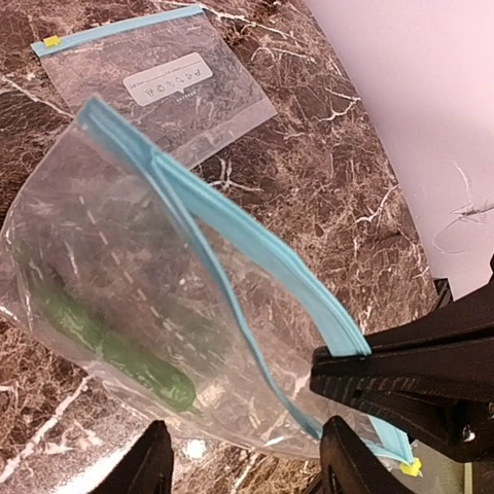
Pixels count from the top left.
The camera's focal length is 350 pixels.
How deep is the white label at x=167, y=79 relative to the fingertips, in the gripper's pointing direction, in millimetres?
Approx. 302 mm.

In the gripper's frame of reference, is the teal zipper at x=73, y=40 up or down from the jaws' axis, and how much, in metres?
In the gripper frame, the vertical correction needed to align with the teal zipper at x=73, y=40 is 0.156 m up.

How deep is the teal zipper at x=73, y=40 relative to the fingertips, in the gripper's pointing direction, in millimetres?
Approx. 256 mm.

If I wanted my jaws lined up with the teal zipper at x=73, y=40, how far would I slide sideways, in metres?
It's 0.157 m to the left.

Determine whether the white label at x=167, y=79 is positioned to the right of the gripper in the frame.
No.

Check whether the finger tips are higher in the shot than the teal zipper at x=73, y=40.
No.

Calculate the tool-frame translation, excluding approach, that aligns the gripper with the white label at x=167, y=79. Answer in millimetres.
The gripper should go 76 mm to the left and 111 mm up.

